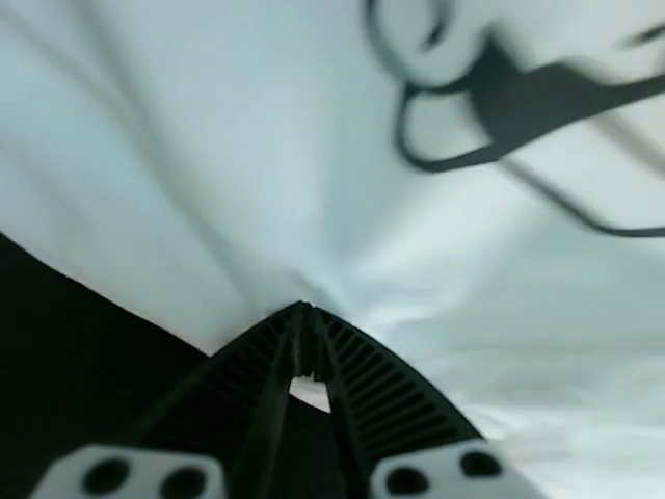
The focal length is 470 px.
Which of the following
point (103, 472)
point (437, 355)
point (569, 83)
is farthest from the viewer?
point (437, 355)

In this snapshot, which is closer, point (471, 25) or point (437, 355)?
point (471, 25)

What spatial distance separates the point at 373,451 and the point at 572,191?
80 millimetres

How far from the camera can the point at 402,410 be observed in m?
0.09

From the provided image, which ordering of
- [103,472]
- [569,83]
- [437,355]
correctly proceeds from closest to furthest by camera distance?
1. [103,472]
2. [569,83]
3. [437,355]

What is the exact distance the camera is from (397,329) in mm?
142

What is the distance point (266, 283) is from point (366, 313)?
0.03 meters

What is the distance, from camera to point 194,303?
0.468ft

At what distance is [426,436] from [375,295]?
0.06m

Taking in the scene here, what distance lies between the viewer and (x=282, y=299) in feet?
0.47

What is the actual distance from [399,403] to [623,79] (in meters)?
0.09

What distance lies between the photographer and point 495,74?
0.339 feet

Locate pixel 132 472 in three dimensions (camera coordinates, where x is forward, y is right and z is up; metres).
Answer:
(0.074, -0.034, -0.035)

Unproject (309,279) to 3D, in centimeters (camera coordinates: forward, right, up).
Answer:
(13.8, -1.1, -0.9)

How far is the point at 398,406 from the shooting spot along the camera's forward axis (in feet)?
0.31

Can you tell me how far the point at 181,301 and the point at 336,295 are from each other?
1.86 inches

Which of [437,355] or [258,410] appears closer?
[258,410]

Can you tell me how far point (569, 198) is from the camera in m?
0.12

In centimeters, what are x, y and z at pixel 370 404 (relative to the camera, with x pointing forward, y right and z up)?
(9.5, 0.5, -3.1)

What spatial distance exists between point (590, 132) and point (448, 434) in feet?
0.25

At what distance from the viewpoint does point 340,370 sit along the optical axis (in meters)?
0.10

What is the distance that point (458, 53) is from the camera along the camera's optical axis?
0.10 metres

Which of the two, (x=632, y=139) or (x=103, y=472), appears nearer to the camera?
(x=103, y=472)
